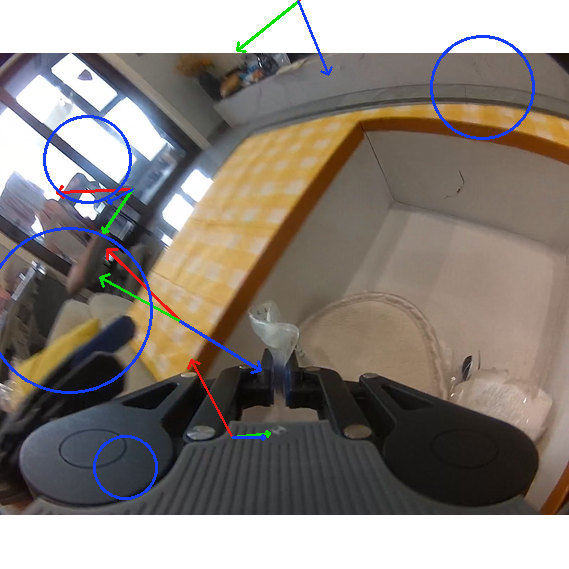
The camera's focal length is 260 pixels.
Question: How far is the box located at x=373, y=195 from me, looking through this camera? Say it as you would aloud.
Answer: Twenty-four centimetres.

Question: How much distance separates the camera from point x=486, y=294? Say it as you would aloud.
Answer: Seventeen centimetres.

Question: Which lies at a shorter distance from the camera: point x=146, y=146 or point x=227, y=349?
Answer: Point x=227, y=349.

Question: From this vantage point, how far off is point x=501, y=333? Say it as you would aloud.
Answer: Fifteen centimetres.

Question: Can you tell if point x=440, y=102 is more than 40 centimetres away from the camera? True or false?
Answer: True.

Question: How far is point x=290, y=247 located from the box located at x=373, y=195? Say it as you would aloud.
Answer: Twelve centimetres.

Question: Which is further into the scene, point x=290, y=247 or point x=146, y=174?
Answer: Point x=146, y=174.

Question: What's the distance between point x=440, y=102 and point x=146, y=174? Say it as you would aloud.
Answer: Two hundred sixty-five centimetres.

